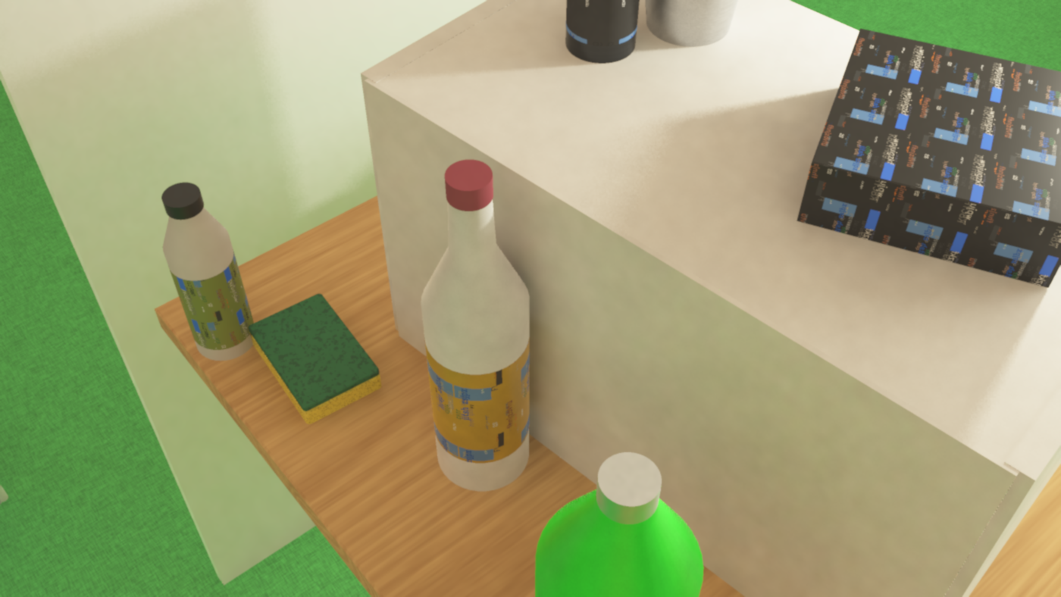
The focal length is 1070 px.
The bottle at <205, 275> — depth? Report lengths in inches. Roughly is fine.
Answer: 34 in.
Where along the depth axis is the point at <296, 518>, counting from the camera? Report lengths in inches. Roughly is fine.
Answer: 68 in.
the point at <648, 416> vs the sponge at <314, 357>, which is further away
Answer: The sponge at <314, 357>.
Camera-to-point at <508, 106> range? Report lengths in inches. Roughly is fine.
Answer: 29 in.
